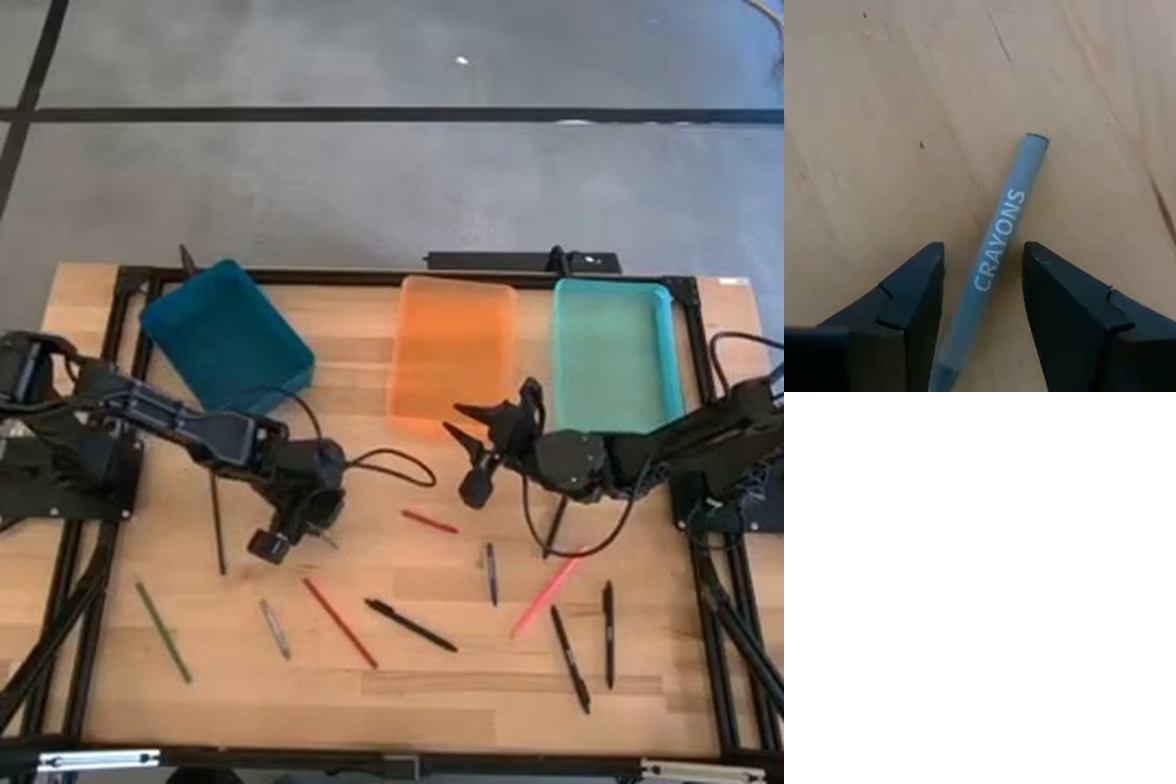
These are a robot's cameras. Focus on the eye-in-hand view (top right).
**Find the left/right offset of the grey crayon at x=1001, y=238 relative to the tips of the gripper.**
Right by 0.4 centimeters

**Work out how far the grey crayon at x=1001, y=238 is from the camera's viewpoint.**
9.8 centimeters

